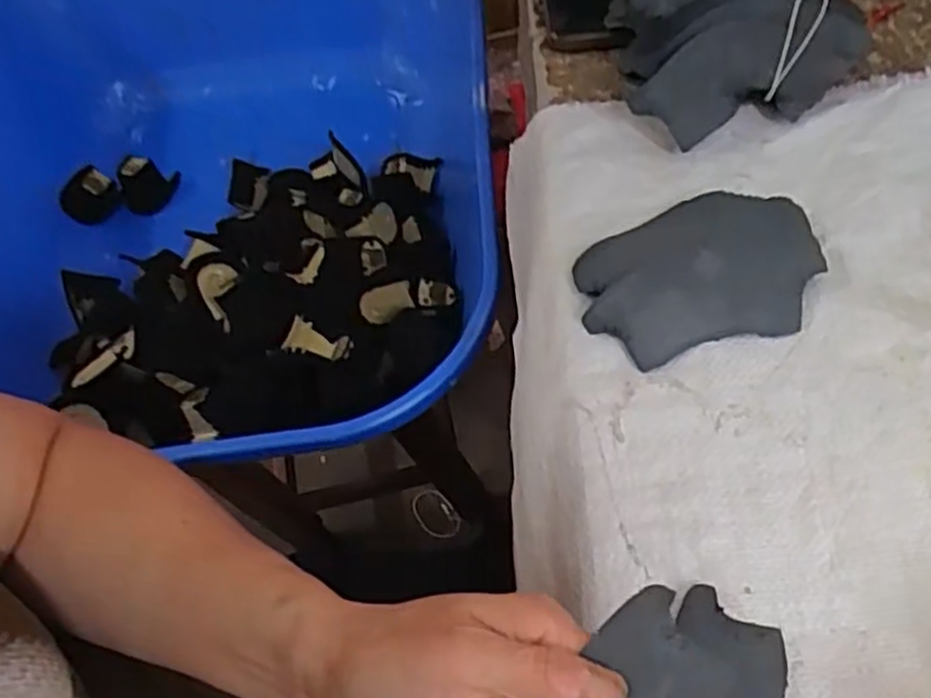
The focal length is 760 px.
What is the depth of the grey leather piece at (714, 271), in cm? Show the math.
Endpoints: (582, 320), (824, 258)
Physical size ≈ 12.9 cm
Size in pixels = sqrt((824 - 582)^2 + (320 - 258)^2) = 250 px
Depth = focal length * physical size / size in pixels = 760 * 12.9 / 250 = 39.2 cm
